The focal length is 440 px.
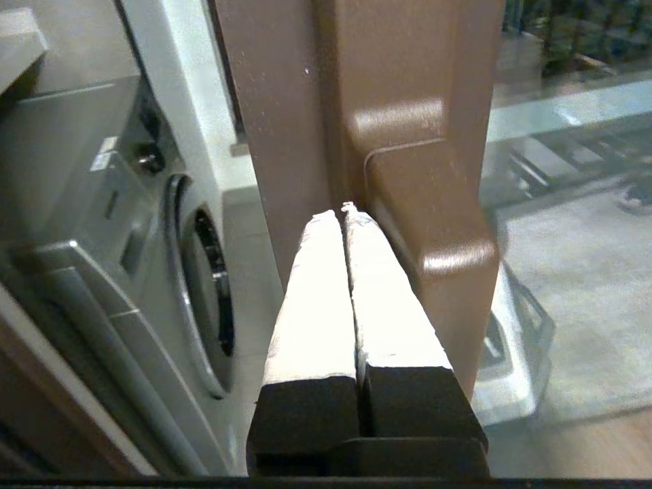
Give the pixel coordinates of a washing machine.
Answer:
(151, 237)

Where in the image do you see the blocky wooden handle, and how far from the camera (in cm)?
(430, 218), 26.9 cm

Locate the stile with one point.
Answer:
(281, 136)

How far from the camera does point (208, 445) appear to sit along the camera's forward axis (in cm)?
90.8

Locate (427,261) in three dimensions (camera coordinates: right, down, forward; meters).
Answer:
(0.058, 0.010, 0.259)

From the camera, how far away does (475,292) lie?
0.272 m

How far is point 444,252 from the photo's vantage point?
0.859ft

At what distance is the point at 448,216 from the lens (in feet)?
0.869

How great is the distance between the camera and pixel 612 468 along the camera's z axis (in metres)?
1.025

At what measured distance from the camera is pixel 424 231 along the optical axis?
27.0cm

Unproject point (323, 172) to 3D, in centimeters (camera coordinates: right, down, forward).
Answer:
(-0.2, -5.4, 32.9)

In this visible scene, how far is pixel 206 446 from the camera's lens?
2.990 ft

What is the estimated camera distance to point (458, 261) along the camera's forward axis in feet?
0.859
